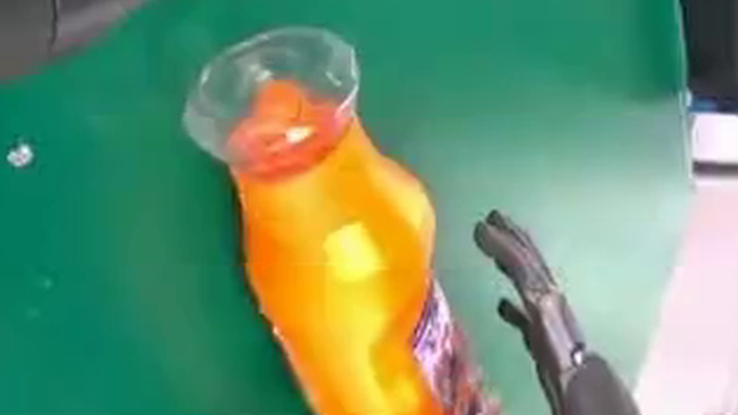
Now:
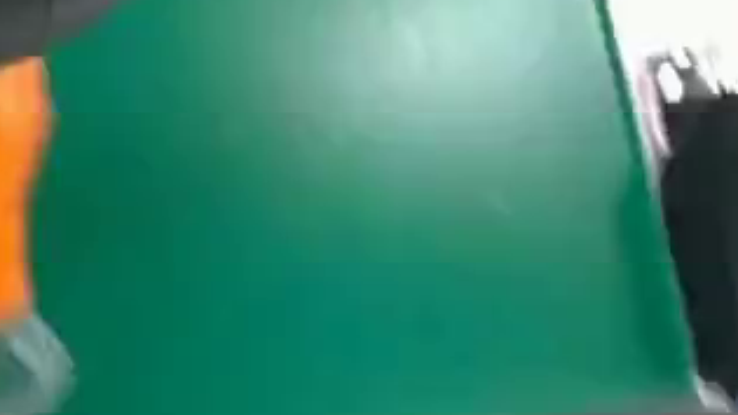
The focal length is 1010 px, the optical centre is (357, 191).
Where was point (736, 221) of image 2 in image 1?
out of view
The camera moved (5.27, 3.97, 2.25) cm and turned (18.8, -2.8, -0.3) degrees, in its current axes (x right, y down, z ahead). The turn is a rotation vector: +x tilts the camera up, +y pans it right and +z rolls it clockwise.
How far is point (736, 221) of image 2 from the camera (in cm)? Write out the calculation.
In image 1: out of view, so can't triangulate
Estimated depth ≈ 83.3 cm
